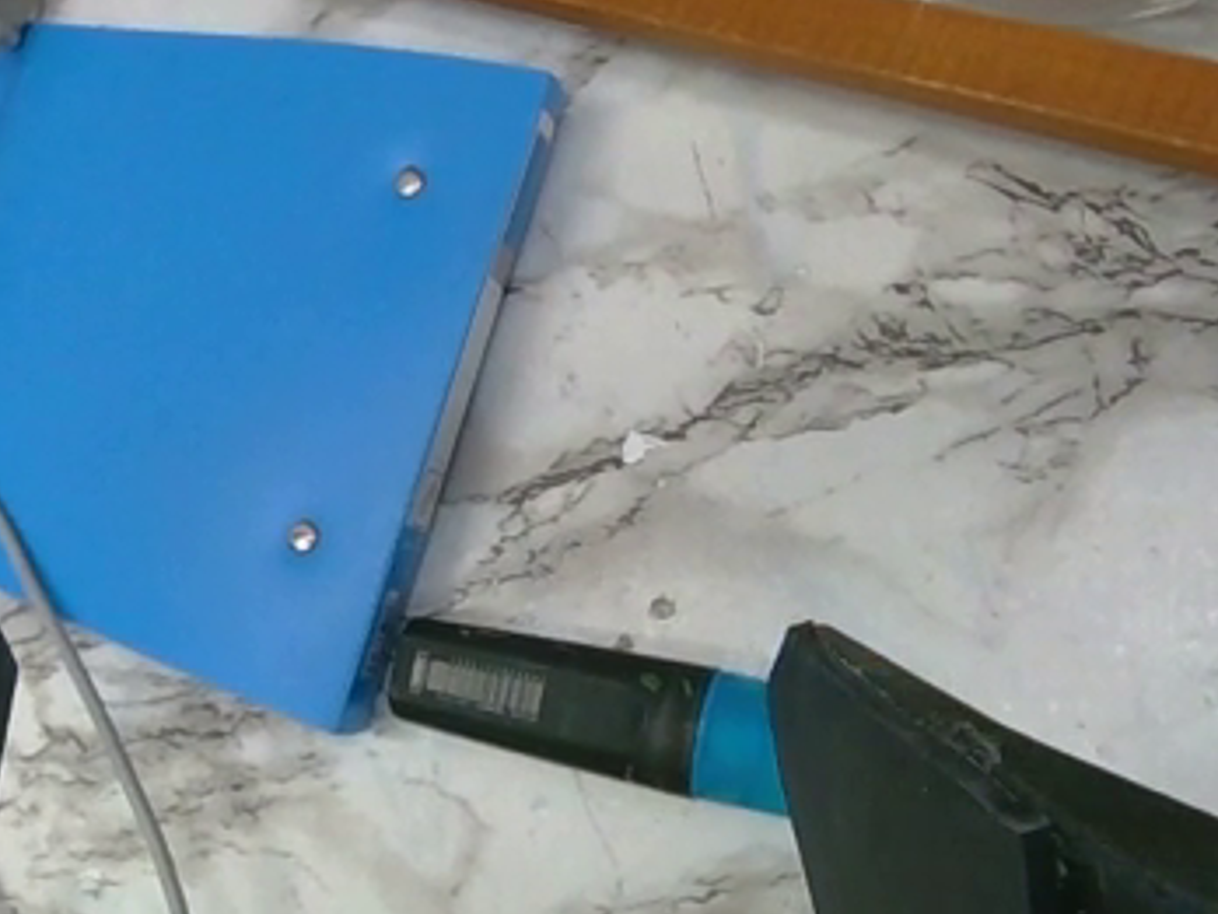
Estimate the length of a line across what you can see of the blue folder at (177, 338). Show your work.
True span: about 15.8 cm
Endpoints: (85, 623), (274, 40)
Apparent span = sqrt((274 - 85)^2 + (623 - 40)^2) = 613 px
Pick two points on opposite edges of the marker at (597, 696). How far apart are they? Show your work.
True span: about 2.6 cm
Endpoints: (583, 767), (607, 651)
Apparent span = sqrt((607 - 583)^2 + (767 - 651)^2) = 118 px
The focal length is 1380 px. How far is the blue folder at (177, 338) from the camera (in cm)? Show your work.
Distance from the camera = focal length * true span / apparent span = 1380 * 15.8 / 613 = 35.6 cm
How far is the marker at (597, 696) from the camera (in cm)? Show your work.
Distance from the camera = focal length * true span / apparent span = 1380 * 2.6 / 118 = 30.4 cm
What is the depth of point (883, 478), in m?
0.292
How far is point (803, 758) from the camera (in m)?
0.138
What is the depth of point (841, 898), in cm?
12.5
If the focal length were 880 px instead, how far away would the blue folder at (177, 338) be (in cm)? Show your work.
Distance from the camera = focal length * true span / apparent span = 880 * 15.8 / 613 = 22.7 cm
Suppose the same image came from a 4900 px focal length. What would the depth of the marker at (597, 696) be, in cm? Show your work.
Distance from the camera = focal length * true span / apparent span = 4900 * 2.6 / 118 = 108.0 cm
